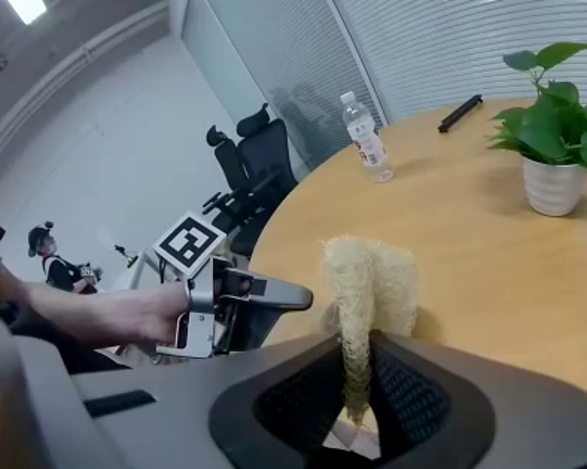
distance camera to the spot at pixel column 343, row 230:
47.6 centimeters.
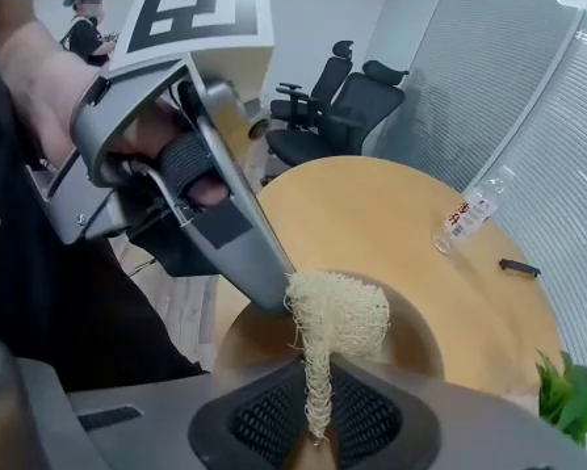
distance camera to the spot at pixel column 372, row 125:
116.7 centimeters.
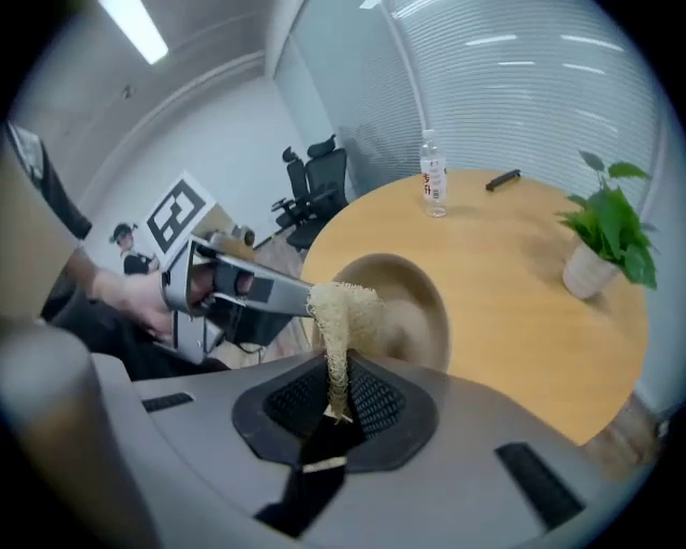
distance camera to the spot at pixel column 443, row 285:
26.3 centimeters.
